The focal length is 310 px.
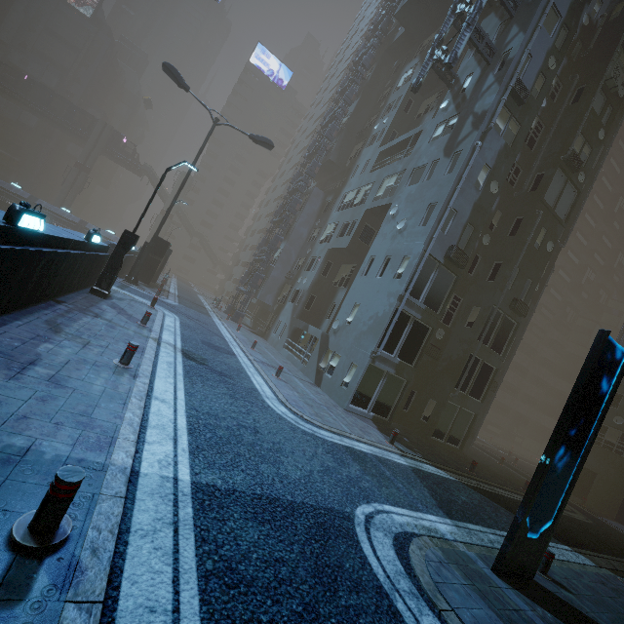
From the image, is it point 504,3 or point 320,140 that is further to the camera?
point 320,140

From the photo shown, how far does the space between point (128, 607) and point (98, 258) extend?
13.6 meters

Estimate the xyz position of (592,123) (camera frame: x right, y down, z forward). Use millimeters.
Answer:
(16761, -11281, 18656)

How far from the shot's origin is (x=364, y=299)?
1717 centimetres

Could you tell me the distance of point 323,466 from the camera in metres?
7.39

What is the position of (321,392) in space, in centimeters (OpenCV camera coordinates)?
(48, 414, 1606)

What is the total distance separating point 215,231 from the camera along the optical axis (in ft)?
243

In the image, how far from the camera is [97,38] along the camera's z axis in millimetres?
60938

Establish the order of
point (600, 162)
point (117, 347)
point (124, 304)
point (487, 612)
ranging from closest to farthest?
point (487, 612) → point (117, 347) → point (124, 304) → point (600, 162)

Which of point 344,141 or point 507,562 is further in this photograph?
point 344,141

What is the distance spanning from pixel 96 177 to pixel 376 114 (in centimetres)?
8070

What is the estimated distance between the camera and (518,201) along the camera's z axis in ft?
62.4

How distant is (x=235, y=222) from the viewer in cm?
7669

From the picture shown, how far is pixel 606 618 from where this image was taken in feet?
22.0

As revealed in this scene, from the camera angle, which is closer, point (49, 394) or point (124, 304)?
point (49, 394)

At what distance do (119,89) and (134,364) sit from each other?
9479 centimetres

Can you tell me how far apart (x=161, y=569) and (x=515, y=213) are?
22.6 m

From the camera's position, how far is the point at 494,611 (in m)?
5.02

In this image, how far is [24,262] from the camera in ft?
22.0

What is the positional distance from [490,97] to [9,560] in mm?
21553

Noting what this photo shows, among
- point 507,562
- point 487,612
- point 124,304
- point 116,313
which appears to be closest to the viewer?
point 487,612

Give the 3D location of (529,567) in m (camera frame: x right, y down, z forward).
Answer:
(4.63, 5.44, 6.63)

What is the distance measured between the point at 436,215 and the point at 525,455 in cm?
4467
